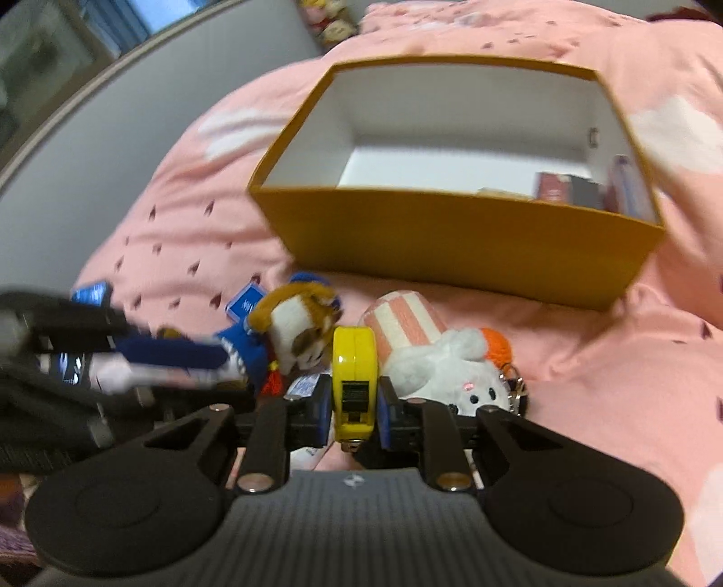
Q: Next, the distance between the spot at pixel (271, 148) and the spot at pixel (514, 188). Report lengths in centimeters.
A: Around 24.7 cm, point to point.
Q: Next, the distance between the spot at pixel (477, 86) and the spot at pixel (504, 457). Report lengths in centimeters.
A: Around 37.0 cm, point to point.
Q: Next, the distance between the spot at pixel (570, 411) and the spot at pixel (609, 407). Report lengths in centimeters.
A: Around 2.4 cm, point to point.
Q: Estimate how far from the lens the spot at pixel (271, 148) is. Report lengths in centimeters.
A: The camera is 26.2 cm from the spot at pixel (271, 148).
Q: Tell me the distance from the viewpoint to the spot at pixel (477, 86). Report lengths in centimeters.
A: I'd say 29.4 cm.
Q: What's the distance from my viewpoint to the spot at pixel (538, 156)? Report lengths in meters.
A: I'd estimate 0.328 m.
